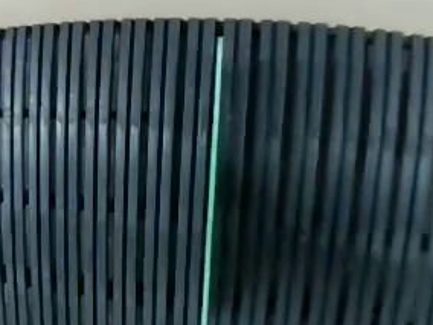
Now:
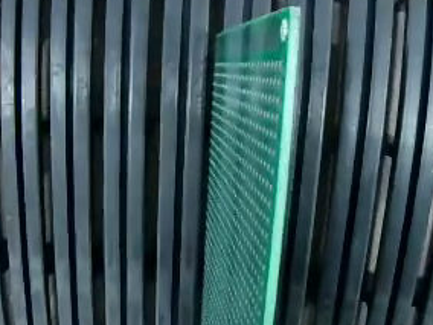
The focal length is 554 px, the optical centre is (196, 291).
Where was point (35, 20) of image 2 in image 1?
[112, 46]
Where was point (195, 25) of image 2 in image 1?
[208, 51]
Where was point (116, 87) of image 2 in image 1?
[160, 89]
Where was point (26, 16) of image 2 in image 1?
[106, 43]
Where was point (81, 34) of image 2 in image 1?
[140, 56]
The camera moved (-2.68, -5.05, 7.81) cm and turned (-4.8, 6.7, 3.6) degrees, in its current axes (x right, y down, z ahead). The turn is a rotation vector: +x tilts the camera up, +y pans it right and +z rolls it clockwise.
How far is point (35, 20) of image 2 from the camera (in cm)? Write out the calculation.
Same point in image 1: (112, 46)
Lens distortion: too large to triangulate
Depth by eye ≈ 13.7 cm
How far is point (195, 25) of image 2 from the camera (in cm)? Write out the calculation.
Same point in image 1: (208, 51)
Lens distortion: too large to triangulate
Depth by eye ≈ 13.2 cm
